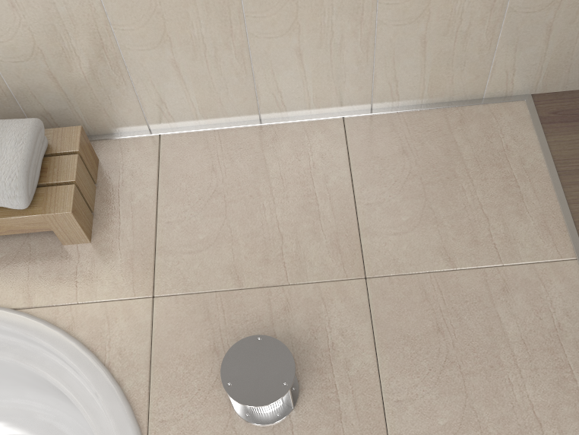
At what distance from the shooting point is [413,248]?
5.25 ft

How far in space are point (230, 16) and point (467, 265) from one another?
789mm

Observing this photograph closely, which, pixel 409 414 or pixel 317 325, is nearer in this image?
pixel 409 414

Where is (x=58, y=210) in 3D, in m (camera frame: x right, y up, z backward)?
(-0.53, 0.02, -1.56)

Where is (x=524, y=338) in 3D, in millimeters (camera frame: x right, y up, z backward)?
(513, -265, -1460)

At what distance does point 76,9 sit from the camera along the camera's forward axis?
1.50 meters

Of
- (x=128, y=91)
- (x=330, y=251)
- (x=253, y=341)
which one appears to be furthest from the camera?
(x=128, y=91)

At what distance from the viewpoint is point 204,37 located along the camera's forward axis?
1.59 metres

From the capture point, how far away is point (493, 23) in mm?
1614

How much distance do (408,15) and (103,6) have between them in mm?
688

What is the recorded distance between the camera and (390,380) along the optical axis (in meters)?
1.43

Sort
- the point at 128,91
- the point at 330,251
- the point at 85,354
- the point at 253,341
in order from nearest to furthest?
the point at 253,341 → the point at 85,354 → the point at 330,251 → the point at 128,91

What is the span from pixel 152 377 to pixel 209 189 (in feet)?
1.66

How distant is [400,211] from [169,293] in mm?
593

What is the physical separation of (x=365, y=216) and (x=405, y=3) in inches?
19.7

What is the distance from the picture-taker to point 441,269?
1.56 metres

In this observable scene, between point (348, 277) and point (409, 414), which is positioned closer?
point (409, 414)

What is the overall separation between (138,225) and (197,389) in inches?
18.2

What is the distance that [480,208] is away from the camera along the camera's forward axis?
5.41ft

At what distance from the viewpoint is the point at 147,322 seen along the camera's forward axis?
60.7 inches

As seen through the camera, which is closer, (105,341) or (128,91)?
(105,341)

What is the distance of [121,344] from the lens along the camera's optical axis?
4.97 ft

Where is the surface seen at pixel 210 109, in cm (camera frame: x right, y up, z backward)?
(-21, 29, -180)
